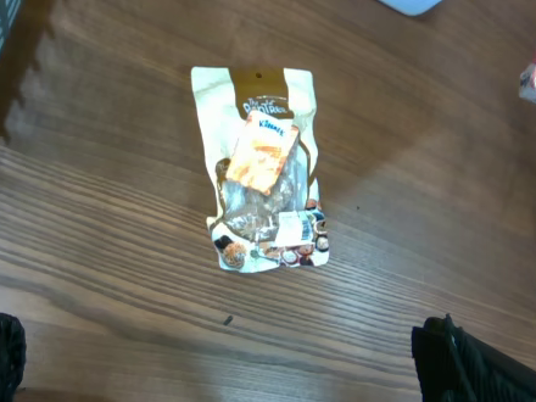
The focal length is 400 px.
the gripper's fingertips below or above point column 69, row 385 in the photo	above
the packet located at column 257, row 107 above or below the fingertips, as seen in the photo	above
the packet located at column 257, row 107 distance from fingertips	14.3 inches
